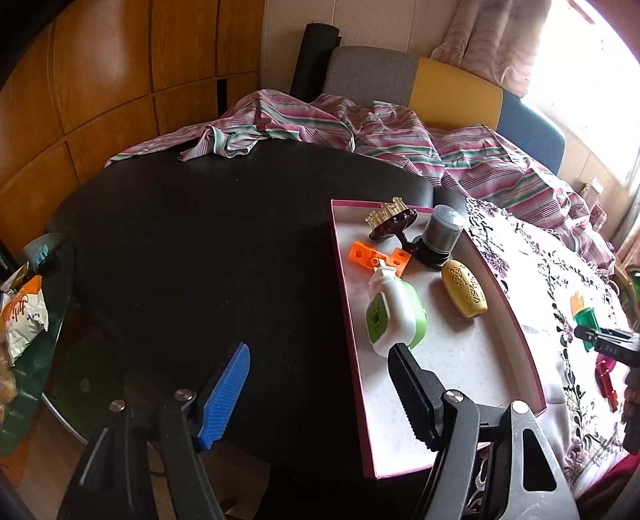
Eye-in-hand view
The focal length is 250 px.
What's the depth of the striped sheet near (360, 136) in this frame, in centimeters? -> 63.3 centimeters
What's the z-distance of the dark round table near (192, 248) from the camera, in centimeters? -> 27.6 centimeters
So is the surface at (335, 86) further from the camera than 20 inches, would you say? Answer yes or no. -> yes
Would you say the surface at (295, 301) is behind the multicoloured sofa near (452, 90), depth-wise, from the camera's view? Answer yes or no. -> no
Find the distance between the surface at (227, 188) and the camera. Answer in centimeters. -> 37.0 centimeters
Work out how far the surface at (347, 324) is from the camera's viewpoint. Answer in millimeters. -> 199 millimeters
